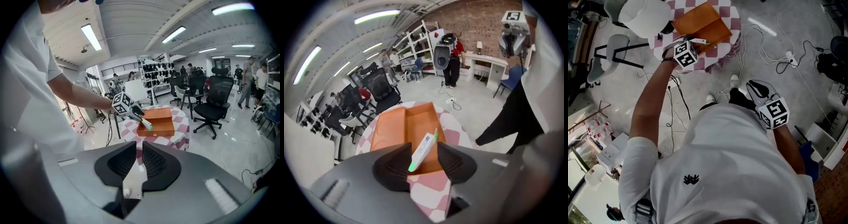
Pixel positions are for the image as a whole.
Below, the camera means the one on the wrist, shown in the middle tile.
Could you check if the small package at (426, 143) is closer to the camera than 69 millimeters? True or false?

False.

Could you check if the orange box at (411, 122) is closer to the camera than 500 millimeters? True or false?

True.

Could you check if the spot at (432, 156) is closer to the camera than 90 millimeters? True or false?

False.

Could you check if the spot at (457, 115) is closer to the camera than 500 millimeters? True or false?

False.

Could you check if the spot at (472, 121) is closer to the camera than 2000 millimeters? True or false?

True.

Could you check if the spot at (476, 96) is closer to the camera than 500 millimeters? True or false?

False.

